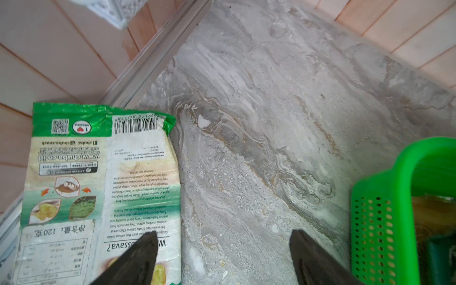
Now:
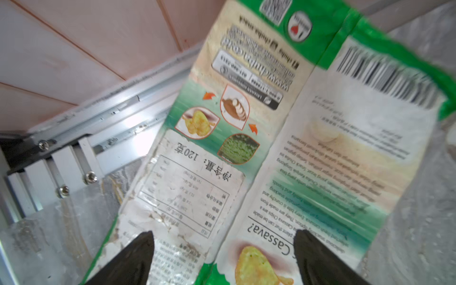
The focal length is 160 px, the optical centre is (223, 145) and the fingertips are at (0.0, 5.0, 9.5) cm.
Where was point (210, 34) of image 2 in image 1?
[29, 160]
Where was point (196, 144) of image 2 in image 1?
[50, 223]
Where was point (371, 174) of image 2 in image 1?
[159, 171]
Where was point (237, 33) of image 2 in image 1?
[46, 150]
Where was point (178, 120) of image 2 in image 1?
[29, 217]
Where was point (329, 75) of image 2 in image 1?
[113, 137]
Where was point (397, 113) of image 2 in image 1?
[150, 137]
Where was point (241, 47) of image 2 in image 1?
[53, 155]
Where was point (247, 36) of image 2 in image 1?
[53, 148]
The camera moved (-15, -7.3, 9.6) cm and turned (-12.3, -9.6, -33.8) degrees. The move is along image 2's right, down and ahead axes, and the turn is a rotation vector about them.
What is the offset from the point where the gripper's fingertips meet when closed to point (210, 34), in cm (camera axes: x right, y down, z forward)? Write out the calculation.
In image 1: (29, 160)
Lens distortion: small
Without the rotation = (29, 160) rotated by (12.3, 9.6, 33.8) degrees = (103, 34)
Disparity in x = 103 - 210 = -107 px
Pixels from centre = 103 - 223 = -120 px
Depth = (focal length * move right - pixels from centre * move ahead) / disparity = (160 * (-15) - (-120) * 9.6) / (-107) = (-2400 - (-1152)) / (-107) = -1248 / (-107) = 11.7 cm
Right of the camera ≈ -1.0 cm
Down from the camera ≈ -7.6 cm
Offset = (right, down, depth) - fingertips = (-1.0, -7.6, 11.7) - (0.0, 5.0, 9.5) = (-1.0, -12.6, 2.2) cm
Is that point where the fingertips would close? no
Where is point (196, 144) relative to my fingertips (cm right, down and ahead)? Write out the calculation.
In image 1: (50, 223)
Lens distortion: small
Without the rotation = (50, 223) rotated by (12.3, 9.6, 33.8) degrees = (98, 95)
Disparity in x = 98 - 196 = -98 px
Pixels from centre = 98 - 223 = -125 px
Depth = (focal length * move right - pixels from centre * move ahead) / disparity = (160 * (-15) - (-125) * 9.6) / (-98) = (-2400 - (-1200)) / (-98) = -1200 / (-98) = 12.2 cm
Right of the camera = (x - centre x) * depth / focal length = (196 - 223) * 12.2 / 160 = -2.1 cm
Down from the camera = (y - centre y) * depth / focal length = (144 - 145) * 12.2 / 160 = -0.1 cm
Offset = (right, down, depth) - fingertips = (-2.1, -0.1, 12.2) - (0.0, 5.0, 9.5) = (-2.1, -5.1, 2.7) cm
Is that point where the fingertips would close? no
